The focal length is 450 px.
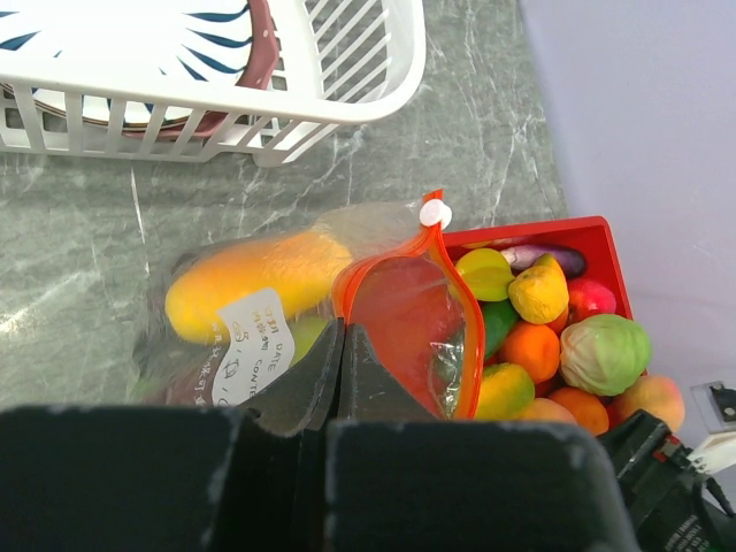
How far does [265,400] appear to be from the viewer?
8.2 centimetres

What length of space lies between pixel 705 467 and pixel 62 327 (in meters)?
0.469

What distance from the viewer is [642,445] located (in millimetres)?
295

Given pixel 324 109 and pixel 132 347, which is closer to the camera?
pixel 324 109

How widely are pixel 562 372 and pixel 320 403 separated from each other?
0.510 metres

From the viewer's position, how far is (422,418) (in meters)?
0.076

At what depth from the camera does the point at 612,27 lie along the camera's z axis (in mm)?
639

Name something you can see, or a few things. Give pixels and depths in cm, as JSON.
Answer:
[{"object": "zip-top bag", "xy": [247, 339], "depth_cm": 24.7}, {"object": "desk", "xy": [92, 230], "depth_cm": 34.3}]

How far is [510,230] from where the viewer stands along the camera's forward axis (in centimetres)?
48.7

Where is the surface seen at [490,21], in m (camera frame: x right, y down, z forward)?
(0.186, -0.387, 0.670)

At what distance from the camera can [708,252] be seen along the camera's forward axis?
58.2 cm

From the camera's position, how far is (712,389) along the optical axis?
32.9cm

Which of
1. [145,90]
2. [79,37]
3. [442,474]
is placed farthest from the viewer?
[79,37]

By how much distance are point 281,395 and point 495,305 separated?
454 millimetres

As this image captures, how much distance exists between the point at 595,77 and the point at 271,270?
64.1 cm

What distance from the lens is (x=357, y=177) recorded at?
1.596 feet

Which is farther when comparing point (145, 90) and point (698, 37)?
point (698, 37)

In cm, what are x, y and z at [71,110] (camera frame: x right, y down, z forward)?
(-17.1, -9.8, 25.9)
